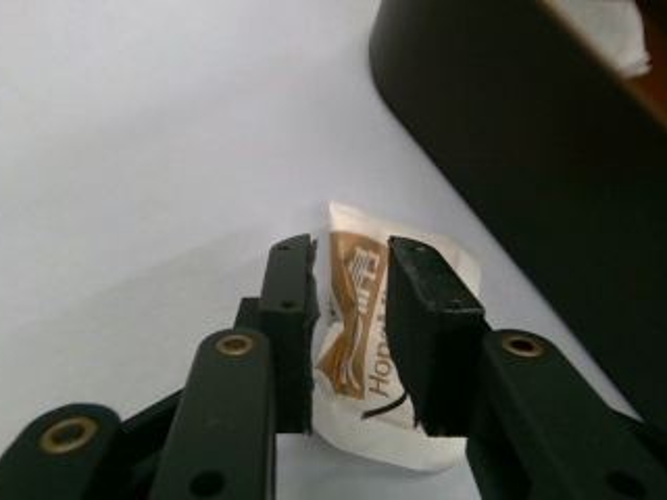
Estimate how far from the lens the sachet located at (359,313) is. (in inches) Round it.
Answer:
5
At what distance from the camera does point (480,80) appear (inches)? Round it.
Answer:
5
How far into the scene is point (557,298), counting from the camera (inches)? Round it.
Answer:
5
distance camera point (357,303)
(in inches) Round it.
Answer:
5
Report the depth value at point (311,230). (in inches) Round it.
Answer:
5
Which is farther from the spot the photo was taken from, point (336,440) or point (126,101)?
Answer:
point (126,101)
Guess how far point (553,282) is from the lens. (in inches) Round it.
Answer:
5
